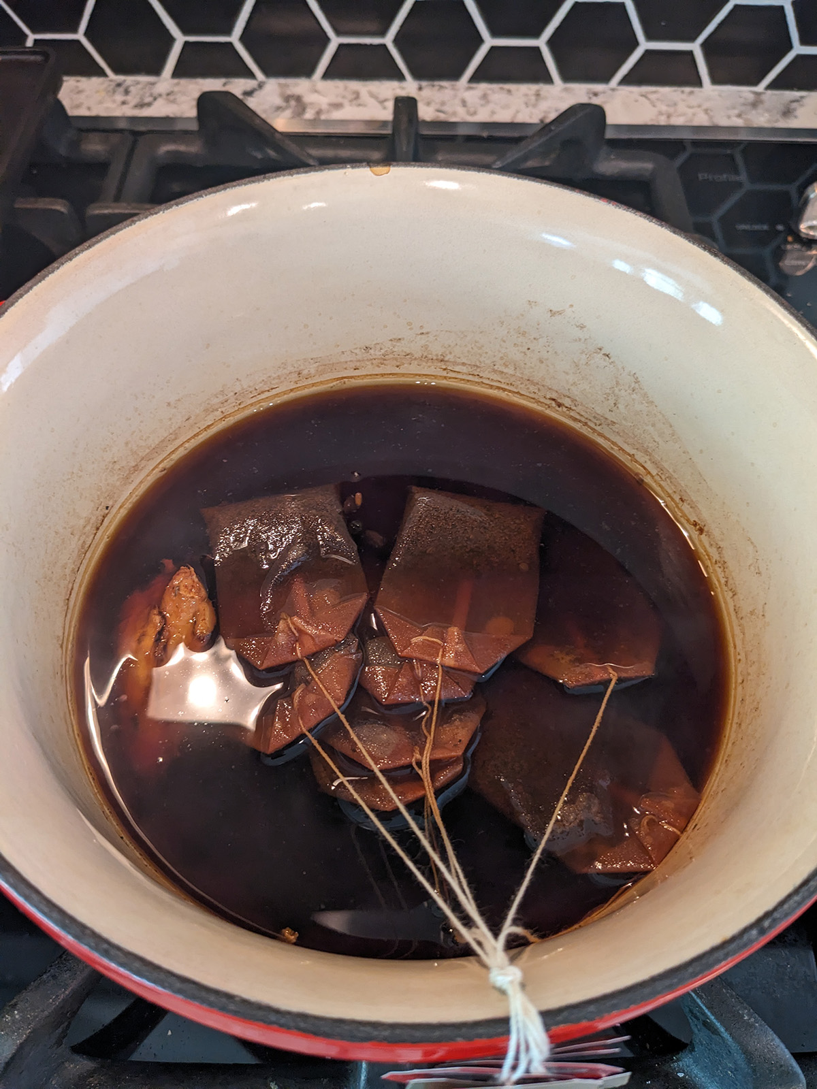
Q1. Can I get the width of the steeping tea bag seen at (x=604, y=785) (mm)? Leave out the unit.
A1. 44

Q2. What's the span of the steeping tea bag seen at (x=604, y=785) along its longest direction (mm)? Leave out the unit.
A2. 68

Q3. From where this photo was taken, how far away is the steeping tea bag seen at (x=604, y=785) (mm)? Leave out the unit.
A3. 282

